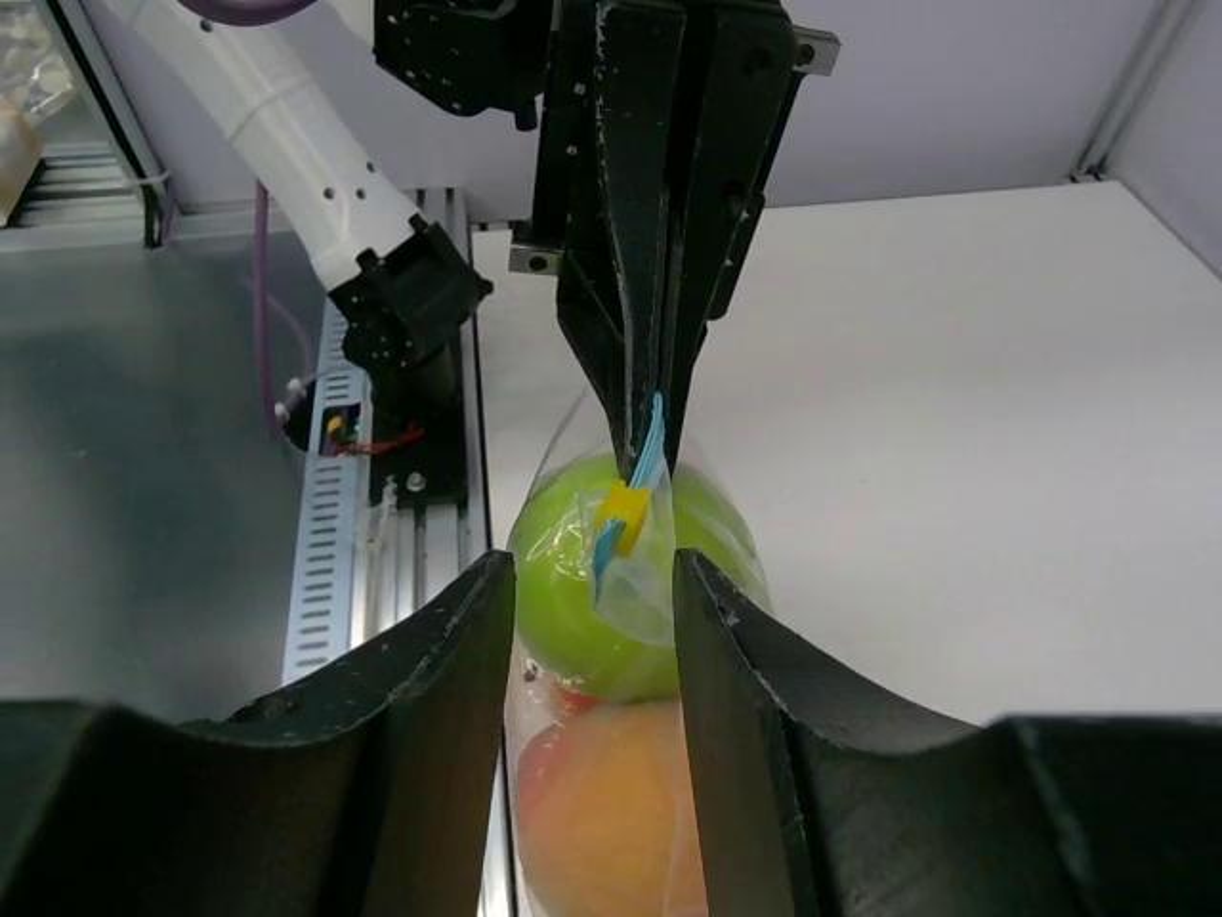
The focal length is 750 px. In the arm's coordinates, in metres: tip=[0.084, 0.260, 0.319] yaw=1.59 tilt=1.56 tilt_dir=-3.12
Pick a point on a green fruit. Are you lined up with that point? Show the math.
Green fruit: at (604, 663)
Going straight down, the gripper lands at: (580, 881)
Offset right in the picture ~ 0.004 m
Offset up in the picture ~ 0.007 m
Picture right, in the arm's axes = (cos(yaw), sin(yaw)) = (cos(1.59), sin(1.59)) = (-0.019, 1.000)
Picture up, in the arm's axes = (-sin(yaw), cos(yaw)) = (-1.000, -0.019)
Move = offset right * picture right + offset up * picture up = 0.004 * (-0.019, 1.000) + 0.007 * (-1.000, -0.019) = (-0.007, 0.004) m
Goal = tip + move = (0.084, 0.260) + (-0.007, 0.004) = (0.077, 0.264) m
Distance to move = sqrt((-0.007)**2 + 0.004**2) = 0.008 m
Lined up (within 0.02 m)? 0.008 < 0.02, so yes
